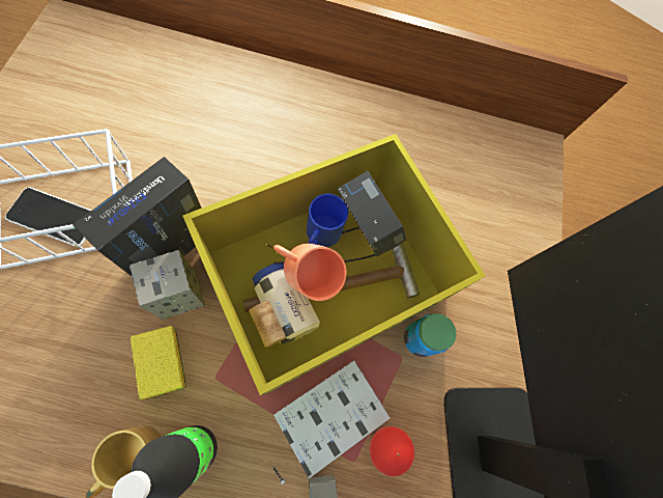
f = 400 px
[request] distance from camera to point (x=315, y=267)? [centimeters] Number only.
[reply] 70.7
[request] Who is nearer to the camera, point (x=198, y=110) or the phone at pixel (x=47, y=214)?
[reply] phone at pixel (x=47, y=214)
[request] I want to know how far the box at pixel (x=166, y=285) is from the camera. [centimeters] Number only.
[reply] 62.9
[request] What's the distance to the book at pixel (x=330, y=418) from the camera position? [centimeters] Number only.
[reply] 69.6
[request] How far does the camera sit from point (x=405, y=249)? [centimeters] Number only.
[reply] 83.3
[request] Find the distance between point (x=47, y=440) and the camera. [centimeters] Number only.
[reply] 64.9
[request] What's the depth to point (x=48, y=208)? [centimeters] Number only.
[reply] 77.2
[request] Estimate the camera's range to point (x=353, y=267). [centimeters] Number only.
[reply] 80.7
